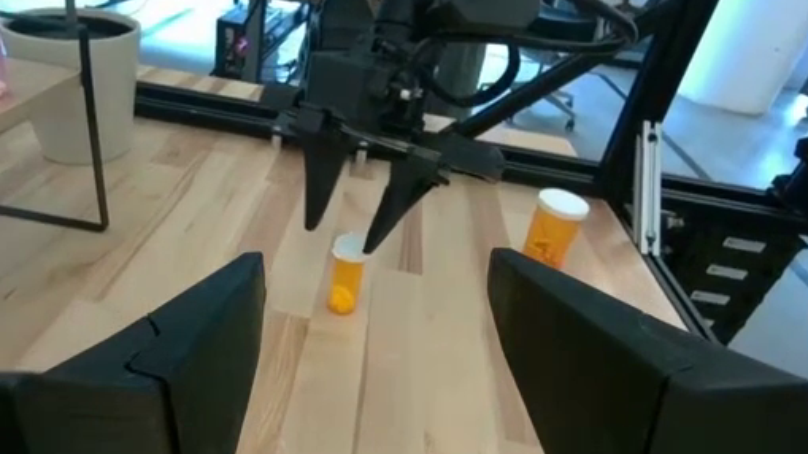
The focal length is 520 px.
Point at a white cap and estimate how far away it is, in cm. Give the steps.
Pixel: (562, 203)
Opposite edges: (538, 194), (586, 213)
Span in pixels = √((586 − 538)² + (213 − 194)²) = 52 px
Physical span ≈ 4.5 cm
Distance = focal length × physical span ÷ span in pixels = 520 × 4.5 ÷ 52 = 45.0 cm
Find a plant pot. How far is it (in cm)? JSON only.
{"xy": [35, 43], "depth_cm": 46.2}
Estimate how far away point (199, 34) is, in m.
3.618
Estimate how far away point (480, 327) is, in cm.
41.2
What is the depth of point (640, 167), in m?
0.574
